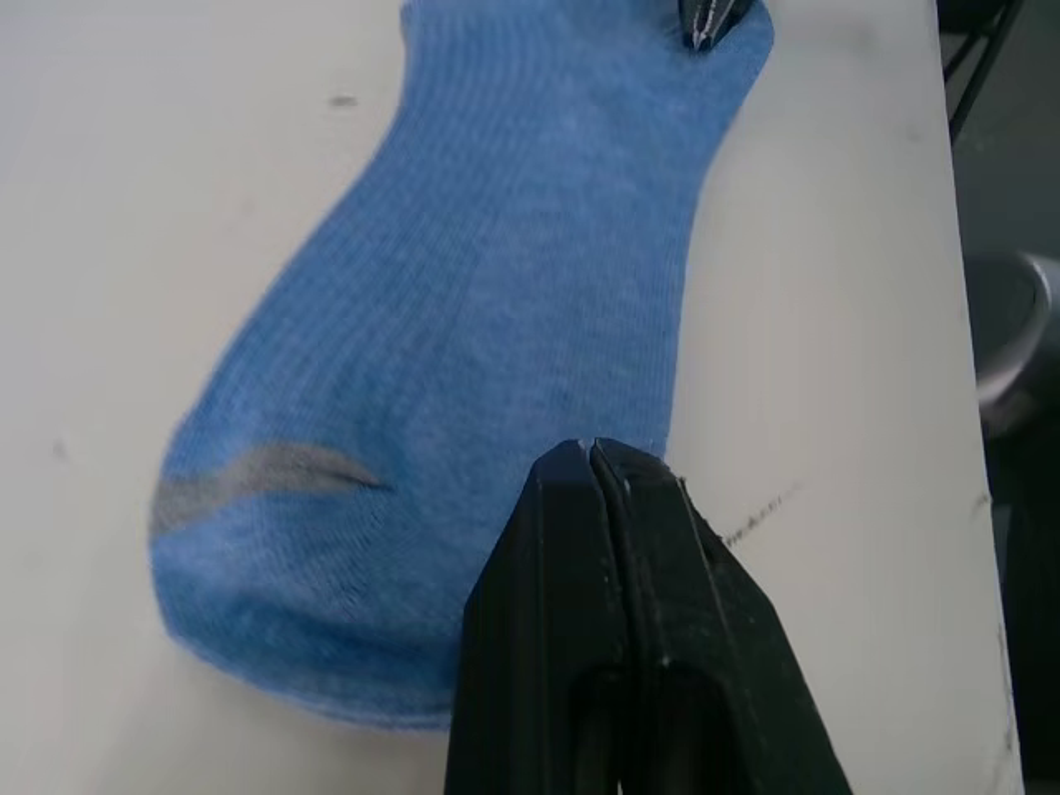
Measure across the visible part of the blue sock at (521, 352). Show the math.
Physical size ≈ 8.4 cm
Opposite edges: (310, 238), (667, 431)
Size in pixels = √((667 − 310)² + (431 − 238)²) = 406 px
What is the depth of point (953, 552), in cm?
11.7
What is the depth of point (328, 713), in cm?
8.4
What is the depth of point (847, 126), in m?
0.184
